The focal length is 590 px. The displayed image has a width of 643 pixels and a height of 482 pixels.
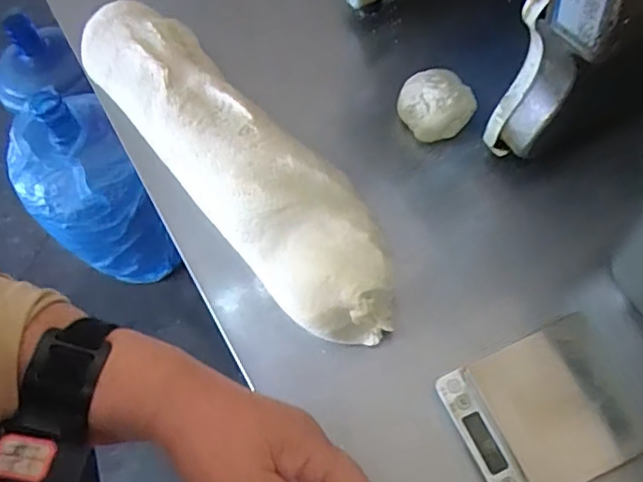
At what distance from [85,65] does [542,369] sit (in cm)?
51.0

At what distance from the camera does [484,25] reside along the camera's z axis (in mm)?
621

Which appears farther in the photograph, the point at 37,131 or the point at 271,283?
the point at 37,131

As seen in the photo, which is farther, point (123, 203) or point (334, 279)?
point (123, 203)

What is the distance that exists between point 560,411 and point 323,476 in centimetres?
19.2

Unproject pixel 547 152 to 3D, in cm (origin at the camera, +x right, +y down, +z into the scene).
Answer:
(20.3, -8.0, 52.0)

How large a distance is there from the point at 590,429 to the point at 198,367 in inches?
10.62

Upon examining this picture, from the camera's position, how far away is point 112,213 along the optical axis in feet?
3.609

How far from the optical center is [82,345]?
316 millimetres

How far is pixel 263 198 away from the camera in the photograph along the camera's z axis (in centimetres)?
46.4

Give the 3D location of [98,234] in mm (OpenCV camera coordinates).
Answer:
(-441, -13, 1168)

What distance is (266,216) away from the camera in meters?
0.463

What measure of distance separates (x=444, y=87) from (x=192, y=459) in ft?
1.242

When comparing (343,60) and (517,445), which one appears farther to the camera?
(343,60)

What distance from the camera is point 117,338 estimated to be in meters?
0.329

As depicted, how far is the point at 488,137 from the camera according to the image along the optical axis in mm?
510

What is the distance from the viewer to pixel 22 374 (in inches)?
12.24

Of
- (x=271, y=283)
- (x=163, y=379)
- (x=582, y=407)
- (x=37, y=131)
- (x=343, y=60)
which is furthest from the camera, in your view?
(x=37, y=131)

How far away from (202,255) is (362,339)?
16.7 centimetres

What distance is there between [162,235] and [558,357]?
37.12 inches

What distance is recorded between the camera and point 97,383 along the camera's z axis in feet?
1.030

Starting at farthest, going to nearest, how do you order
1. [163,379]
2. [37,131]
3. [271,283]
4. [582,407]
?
[37,131] → [271,283] → [582,407] → [163,379]

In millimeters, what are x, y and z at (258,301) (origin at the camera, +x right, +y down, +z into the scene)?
(-53, 50, 497)
